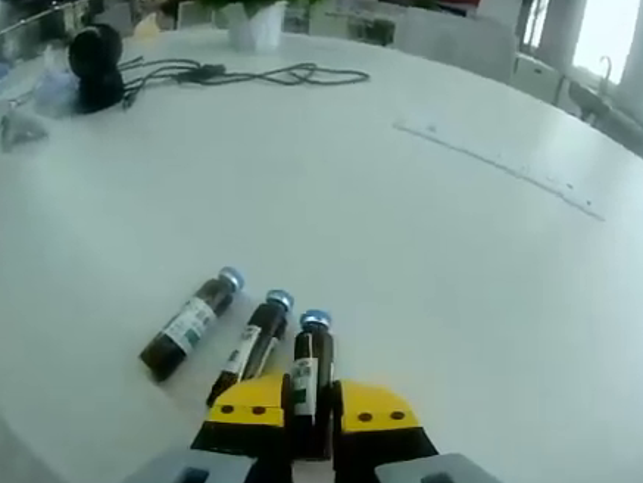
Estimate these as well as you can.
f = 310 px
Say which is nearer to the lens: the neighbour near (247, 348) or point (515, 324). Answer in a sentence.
Pretty sure it's the neighbour near (247, 348).
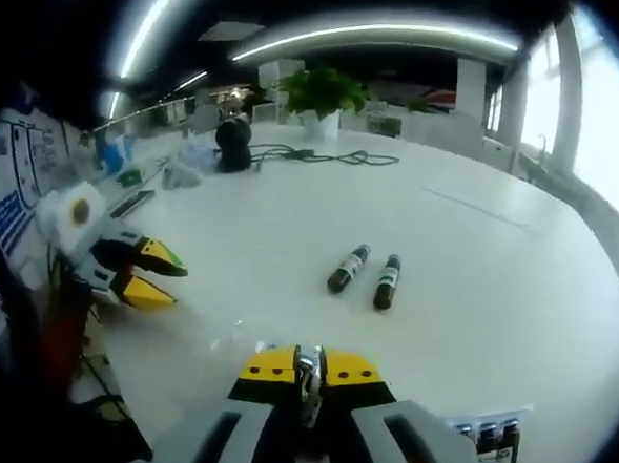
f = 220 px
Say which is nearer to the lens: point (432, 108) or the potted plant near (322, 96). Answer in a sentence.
Pretty sure it's the potted plant near (322, 96).
